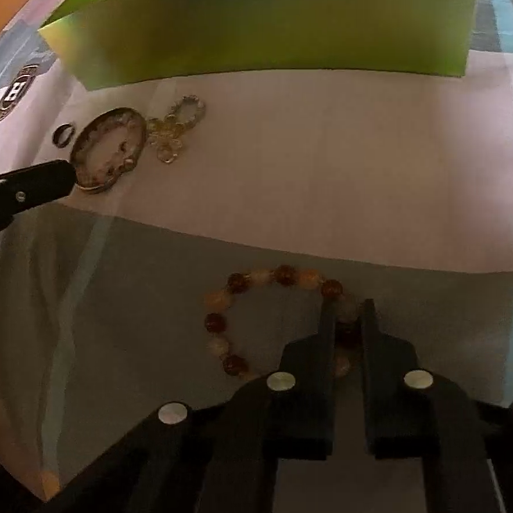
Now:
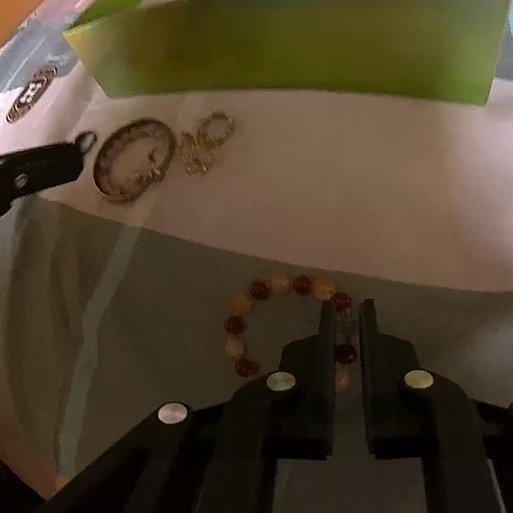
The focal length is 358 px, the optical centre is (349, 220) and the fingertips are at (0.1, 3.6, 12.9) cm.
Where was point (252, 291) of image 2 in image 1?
[231, 284]
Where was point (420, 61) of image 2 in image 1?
[390, 32]
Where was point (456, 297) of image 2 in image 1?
[434, 278]
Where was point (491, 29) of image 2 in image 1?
out of view
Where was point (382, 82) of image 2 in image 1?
[354, 56]
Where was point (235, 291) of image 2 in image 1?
[213, 288]
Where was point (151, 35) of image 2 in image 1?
[128, 24]
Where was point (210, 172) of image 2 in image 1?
[180, 158]
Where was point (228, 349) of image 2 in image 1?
[213, 348]
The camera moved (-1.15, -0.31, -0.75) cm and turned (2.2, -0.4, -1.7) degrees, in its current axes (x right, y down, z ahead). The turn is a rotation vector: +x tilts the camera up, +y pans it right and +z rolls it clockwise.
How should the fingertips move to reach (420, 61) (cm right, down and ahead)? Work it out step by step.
In image 1: (390, 32)
Lens distortion: too large to triangulate
Depth by eye ≈ 16.3 cm
Right of the camera ≈ 3.6 cm
Down from the camera ≈ -7.9 cm
From the fingertips = (right, down, depth) − fingertips = (3.6, -7.9, 16.3) − (0.1, 3.6, 12.9) = (3.5, -11.5, 3.4) cm
Would closing now pinch that exact spot? no
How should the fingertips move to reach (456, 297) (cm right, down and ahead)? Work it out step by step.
In image 1: (434, 278)
Lens distortion: too large to triangulate
Depth by eye ≈ 13.9 cm
Right of the camera ≈ 4.4 cm
Down from the camera ≈ 3.1 cm
From the fingertips = (right, down, depth) − fingertips = (4.4, 3.1, 13.9) − (0.1, 3.6, 12.9) = (4.3, -0.5, 1.0) cm
Would closing now pinch that exact spot? maybe
